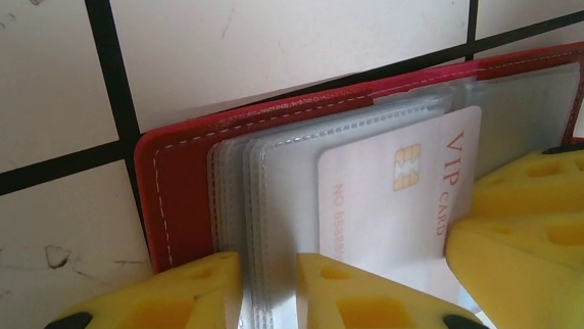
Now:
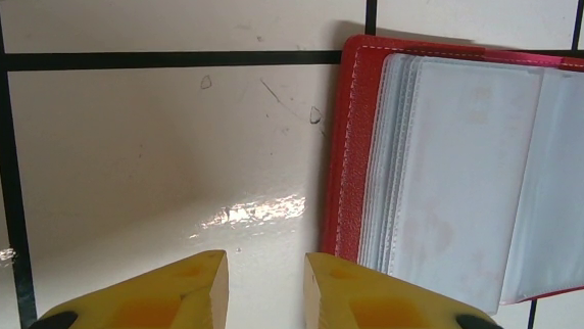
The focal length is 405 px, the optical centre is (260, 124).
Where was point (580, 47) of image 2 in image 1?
[478, 36]
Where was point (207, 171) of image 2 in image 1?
out of view
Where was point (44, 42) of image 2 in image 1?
out of view
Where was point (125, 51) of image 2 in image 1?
out of view
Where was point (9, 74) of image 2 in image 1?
out of view
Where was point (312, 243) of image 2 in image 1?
out of view
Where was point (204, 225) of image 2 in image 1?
out of view
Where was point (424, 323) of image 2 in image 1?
on the gripper
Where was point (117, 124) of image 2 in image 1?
out of view
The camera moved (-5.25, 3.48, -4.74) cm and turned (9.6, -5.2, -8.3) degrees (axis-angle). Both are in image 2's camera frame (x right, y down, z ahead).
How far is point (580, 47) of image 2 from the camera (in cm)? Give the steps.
Match in image 1: (478, 36)
Lens distortion: small
Corrected for the turn = (478, 36) rotated by (-9.6, 5.2, 8.3) degrees = (530, 138)
Shift in y = 138 - 47 = 91 px
Pixels from centre = 138 - 124 = 14 px
Depth = (focal length * move down - pixels from centre * move ahead) / shift = (405 * 3.48 - 14 * (-4.74)) / 91 = (1409.4 - (-66.36)) / 91 = 1475.76 / 91 = 16.2 cm
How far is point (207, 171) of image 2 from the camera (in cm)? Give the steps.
Match in image 1: out of view, so can't triangulate
Estimated depth ≈ 11.3 cm
